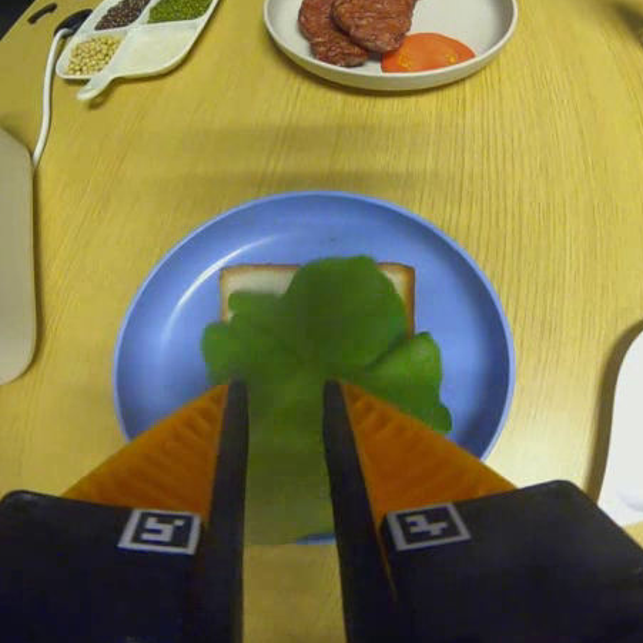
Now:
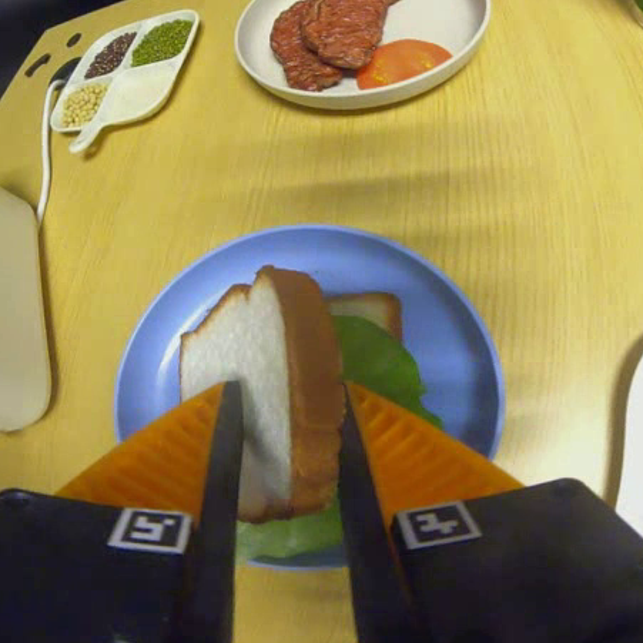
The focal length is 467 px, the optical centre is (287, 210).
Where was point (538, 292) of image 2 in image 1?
[538, 279]
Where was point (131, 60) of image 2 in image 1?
[148, 17]
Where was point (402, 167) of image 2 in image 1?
[420, 151]
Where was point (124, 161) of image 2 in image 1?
[133, 114]
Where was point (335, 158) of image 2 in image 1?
[355, 135]
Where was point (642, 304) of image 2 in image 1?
[629, 301]
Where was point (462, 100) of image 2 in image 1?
[480, 96]
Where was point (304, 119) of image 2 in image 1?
[326, 93]
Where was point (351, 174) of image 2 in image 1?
[369, 152]
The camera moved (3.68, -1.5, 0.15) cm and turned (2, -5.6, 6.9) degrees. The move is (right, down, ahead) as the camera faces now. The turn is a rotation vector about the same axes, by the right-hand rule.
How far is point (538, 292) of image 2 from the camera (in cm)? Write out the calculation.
Match in image 1: (538, 279)
Lens distortion: too large to triangulate
Depth: about 21.1 cm
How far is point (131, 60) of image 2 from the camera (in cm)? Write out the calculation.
Match in image 1: (148, 17)
Lens distortion: too large to triangulate
Depth: about 43.1 cm
